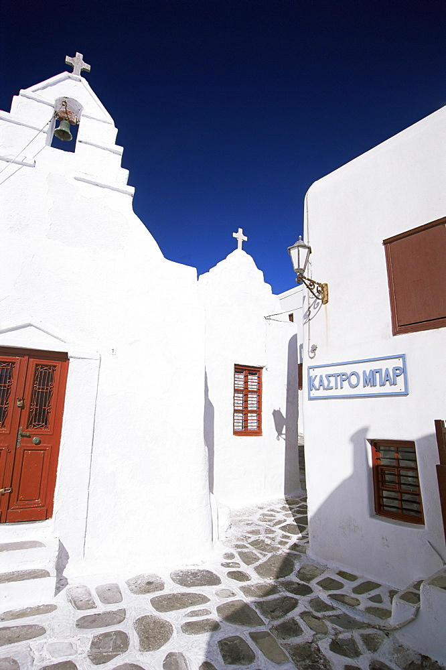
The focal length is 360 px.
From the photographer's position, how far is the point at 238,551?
17.8ft

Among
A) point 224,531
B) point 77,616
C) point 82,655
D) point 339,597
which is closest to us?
point 82,655

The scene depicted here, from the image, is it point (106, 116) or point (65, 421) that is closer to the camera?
point (65, 421)

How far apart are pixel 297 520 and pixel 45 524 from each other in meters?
4.78

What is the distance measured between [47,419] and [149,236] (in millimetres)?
3103

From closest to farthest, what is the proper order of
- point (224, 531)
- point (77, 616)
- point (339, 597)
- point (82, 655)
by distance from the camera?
1. point (82, 655)
2. point (77, 616)
3. point (339, 597)
4. point (224, 531)

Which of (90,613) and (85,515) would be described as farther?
(85,515)

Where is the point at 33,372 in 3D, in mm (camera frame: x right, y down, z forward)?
(-2484, 497, 4680)

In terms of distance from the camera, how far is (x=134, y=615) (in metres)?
3.58

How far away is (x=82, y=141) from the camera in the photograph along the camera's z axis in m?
5.74

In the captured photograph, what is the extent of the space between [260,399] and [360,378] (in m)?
4.04

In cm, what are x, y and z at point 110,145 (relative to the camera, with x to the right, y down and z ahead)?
(-187, -315, 591)

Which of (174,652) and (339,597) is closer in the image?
(174,652)

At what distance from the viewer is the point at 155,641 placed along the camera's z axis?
3215mm

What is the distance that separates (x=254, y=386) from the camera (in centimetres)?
899

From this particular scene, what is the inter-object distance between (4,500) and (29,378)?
1466mm

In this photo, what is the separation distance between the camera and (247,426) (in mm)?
8703

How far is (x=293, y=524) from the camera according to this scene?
22.4 feet

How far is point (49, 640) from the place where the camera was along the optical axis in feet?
10.3

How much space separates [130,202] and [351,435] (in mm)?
4971

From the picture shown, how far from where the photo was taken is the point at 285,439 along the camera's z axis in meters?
9.13

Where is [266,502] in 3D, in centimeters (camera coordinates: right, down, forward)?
(101, 392, 837)

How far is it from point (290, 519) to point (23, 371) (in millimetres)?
5688
